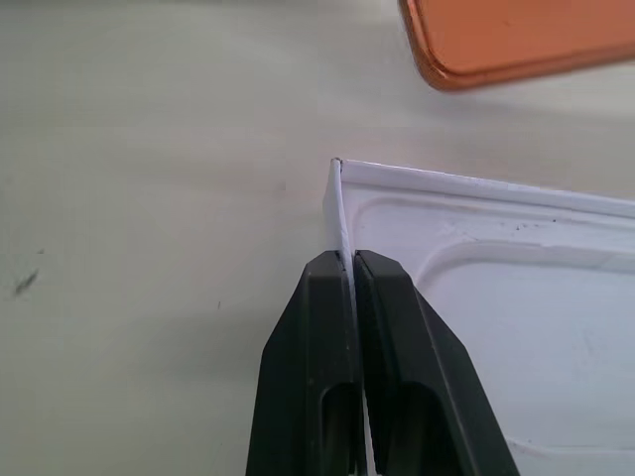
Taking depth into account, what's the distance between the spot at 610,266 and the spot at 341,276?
4.1 inches

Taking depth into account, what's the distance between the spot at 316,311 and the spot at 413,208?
2.4 inches

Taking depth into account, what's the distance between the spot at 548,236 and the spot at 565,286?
0.6 inches

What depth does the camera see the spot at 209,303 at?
4.1 inches

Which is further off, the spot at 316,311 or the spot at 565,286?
The spot at 565,286

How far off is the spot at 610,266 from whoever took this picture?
5.0 inches

